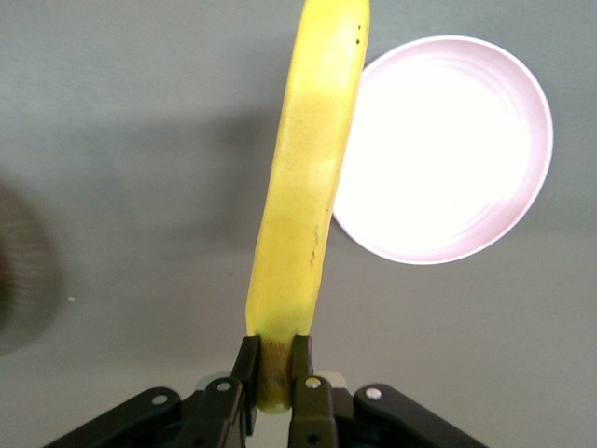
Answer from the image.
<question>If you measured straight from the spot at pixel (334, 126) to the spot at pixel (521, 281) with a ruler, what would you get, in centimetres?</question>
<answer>33.9 cm</answer>
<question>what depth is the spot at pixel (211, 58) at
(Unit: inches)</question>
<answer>12.2 in</answer>
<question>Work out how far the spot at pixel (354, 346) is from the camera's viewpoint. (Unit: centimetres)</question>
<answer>40.7 cm</answer>
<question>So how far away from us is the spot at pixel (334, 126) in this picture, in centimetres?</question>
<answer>13.2 cm</answer>
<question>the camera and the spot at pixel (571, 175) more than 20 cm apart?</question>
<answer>yes</answer>
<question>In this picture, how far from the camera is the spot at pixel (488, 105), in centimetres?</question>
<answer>30.5 cm</answer>
